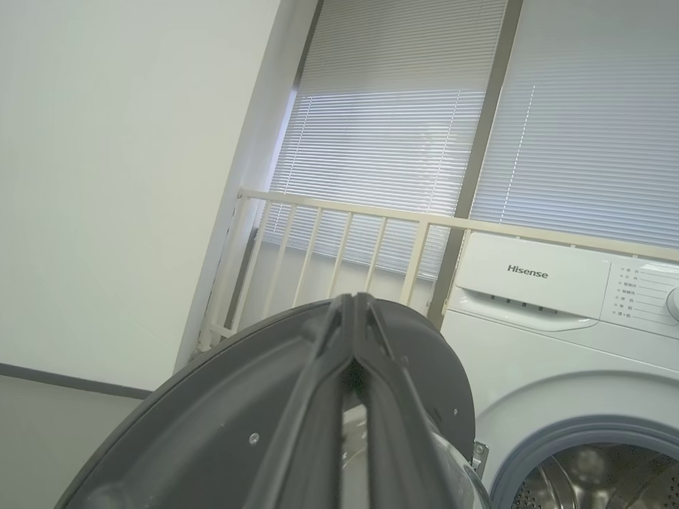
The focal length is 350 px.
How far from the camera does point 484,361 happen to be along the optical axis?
50.4 cm

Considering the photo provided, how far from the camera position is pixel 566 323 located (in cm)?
46.1

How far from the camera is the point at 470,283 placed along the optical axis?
540 mm

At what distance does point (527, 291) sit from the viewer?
1.623ft

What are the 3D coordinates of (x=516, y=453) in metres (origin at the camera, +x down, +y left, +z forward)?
(0.289, -0.257, 0.469)

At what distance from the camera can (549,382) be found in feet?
1.53

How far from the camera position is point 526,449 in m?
0.46

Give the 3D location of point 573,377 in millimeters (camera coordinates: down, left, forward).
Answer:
(171, -325, 451)

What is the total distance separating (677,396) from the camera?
1.270ft

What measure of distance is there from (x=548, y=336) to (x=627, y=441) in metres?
0.16

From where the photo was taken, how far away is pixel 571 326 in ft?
1.50

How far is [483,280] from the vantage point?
1.745 ft

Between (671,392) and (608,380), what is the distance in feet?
0.22

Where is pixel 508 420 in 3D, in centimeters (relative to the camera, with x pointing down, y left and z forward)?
(24.5, -25.0, 48.3)
